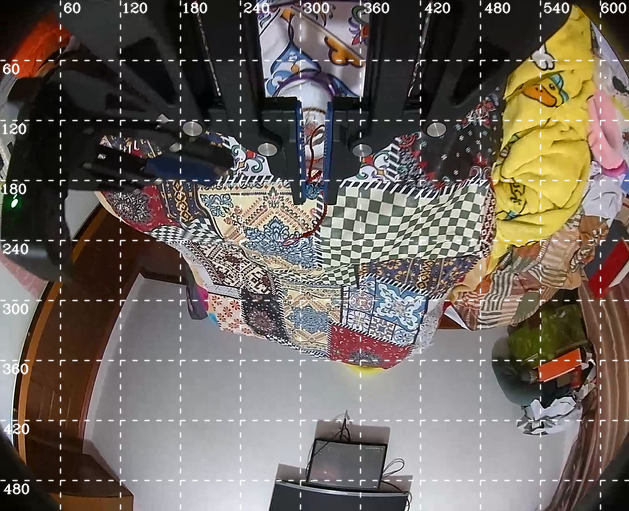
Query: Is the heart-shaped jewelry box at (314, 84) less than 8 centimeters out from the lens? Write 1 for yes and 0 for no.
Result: 0
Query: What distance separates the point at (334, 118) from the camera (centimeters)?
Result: 6.8 centimeters
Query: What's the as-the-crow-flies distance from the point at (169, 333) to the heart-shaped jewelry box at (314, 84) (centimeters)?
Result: 193.2 centimeters
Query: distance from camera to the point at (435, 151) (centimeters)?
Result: 21.4 centimeters
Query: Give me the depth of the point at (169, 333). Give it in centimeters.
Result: 156.5 centimeters
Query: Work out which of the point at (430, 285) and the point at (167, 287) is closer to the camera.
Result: The point at (430, 285)
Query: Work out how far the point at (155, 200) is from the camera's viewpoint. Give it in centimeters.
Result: 33.9 centimeters
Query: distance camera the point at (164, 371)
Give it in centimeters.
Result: 136.9 centimeters
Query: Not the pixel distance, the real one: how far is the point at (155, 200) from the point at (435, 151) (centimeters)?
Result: 41.6 centimeters
